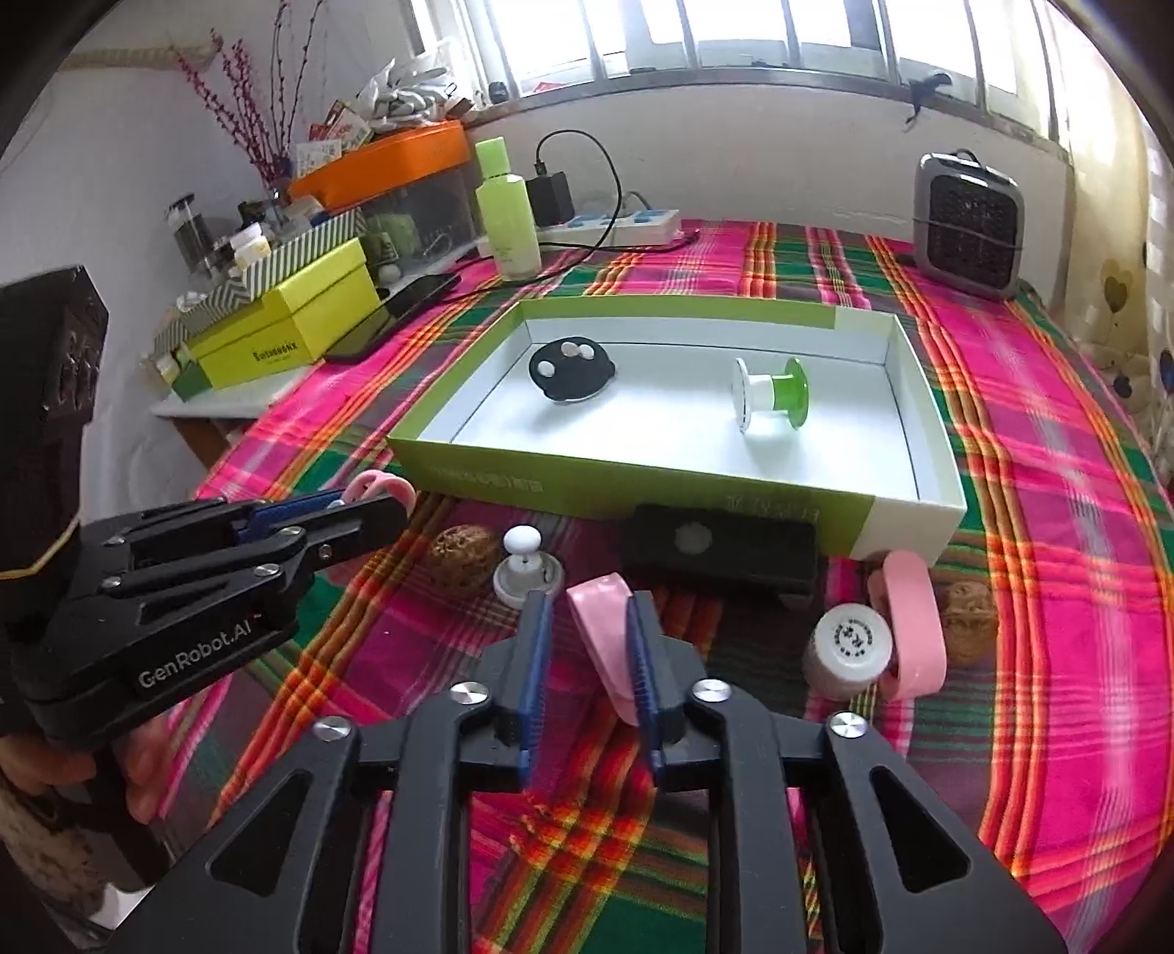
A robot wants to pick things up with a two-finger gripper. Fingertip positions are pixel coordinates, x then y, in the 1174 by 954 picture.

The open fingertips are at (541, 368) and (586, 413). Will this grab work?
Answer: Yes

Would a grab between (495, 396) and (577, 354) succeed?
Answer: No

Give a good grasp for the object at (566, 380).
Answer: [[514, 405], [632, 360]]

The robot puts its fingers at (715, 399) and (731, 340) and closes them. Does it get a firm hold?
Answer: No

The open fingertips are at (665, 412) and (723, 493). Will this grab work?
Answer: No

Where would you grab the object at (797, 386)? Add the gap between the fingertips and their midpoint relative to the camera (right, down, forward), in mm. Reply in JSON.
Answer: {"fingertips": [[687, 393], [851, 438]], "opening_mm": 85, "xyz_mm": [87, -37, 199]}

